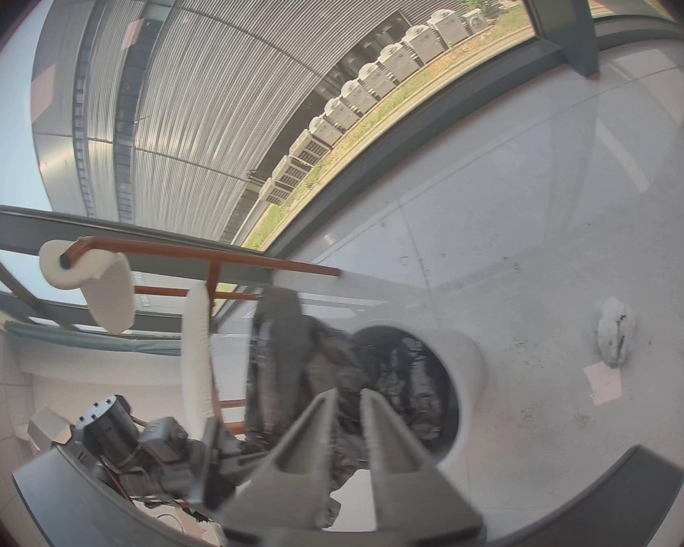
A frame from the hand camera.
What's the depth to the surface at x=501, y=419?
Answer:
29.2 cm
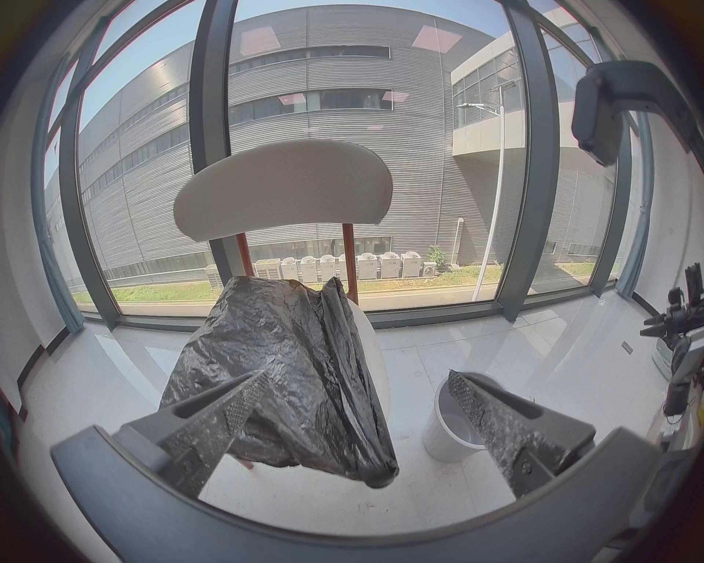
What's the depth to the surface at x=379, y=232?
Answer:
83.6 cm
